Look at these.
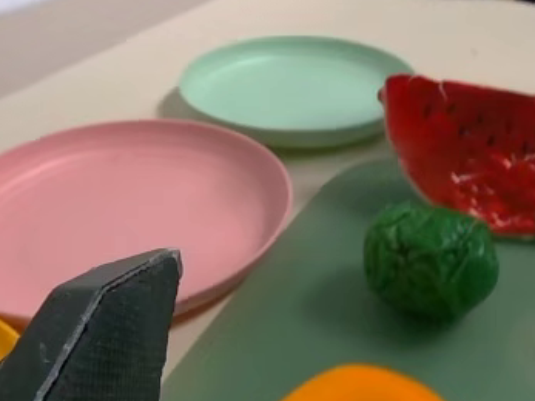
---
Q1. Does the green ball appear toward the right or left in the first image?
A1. Right

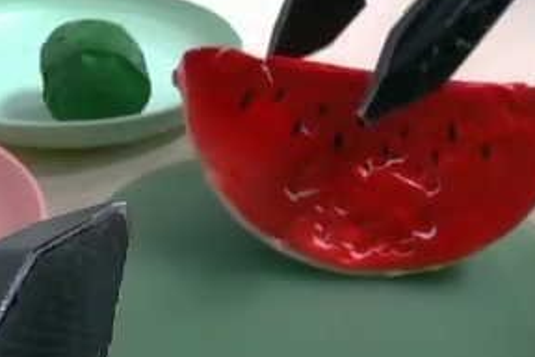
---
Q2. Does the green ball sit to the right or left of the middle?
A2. Left

